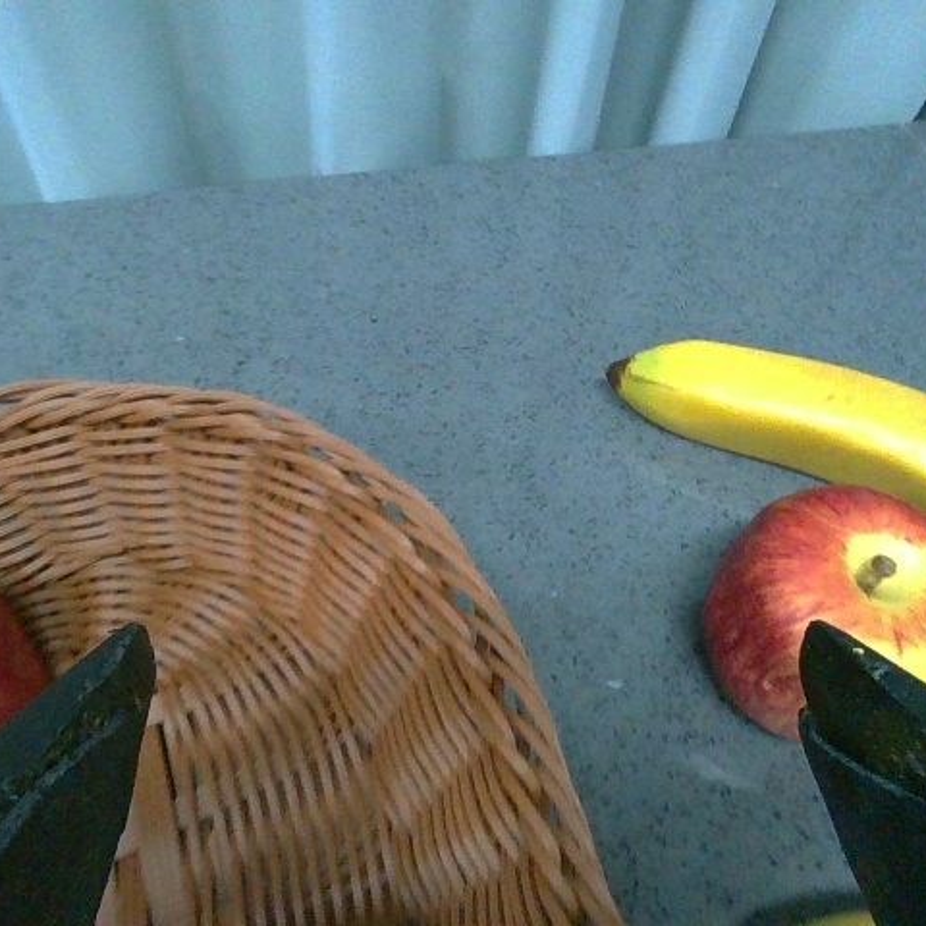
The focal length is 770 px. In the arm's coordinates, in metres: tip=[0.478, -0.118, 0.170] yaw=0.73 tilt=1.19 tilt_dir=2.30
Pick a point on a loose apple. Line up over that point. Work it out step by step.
Loose apple: at (849, 608)
Where the gripper would land: (423, 844)
Error right in the picture ~ 0.109 m
Error up in the picture ~ 0.050 m
Picture right, in the arm's axes = (cos(yaw), sin(yaw)) = (cos(0.73), sin(0.73)) = (0.745, 0.667)
Picture up, in the arm's axes = (-sin(yaw), cos(yaw)) = (-0.667, 0.745)
Move = error right * picture right + error up * picture up = 0.109 * (0.745, 0.667) + 0.050 * (-0.667, 0.745) = (0.048, 0.110) m
Goal = tip + move = (0.478, -0.118) + (0.048, 0.110) = (0.526, -0.008) m
Distance to move = sqrt(0.048**2 + 0.110**2) = 0.120 m
Lined up already (within 0.02 m)? 0.120 >= 0.02, so no
